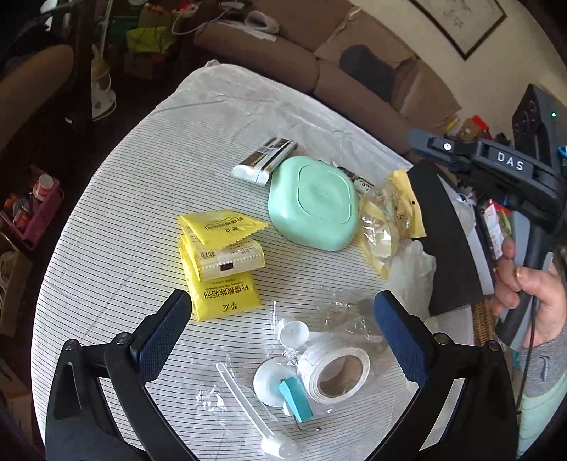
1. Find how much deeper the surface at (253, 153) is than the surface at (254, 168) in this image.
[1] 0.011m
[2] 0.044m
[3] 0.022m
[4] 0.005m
[2]
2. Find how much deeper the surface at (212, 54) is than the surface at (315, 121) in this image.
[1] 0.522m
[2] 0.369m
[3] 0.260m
[3]
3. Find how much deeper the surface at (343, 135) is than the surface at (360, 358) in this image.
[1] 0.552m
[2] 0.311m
[2]
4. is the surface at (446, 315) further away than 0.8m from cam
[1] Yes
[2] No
[2]
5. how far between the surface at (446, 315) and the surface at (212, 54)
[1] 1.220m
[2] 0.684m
[1]
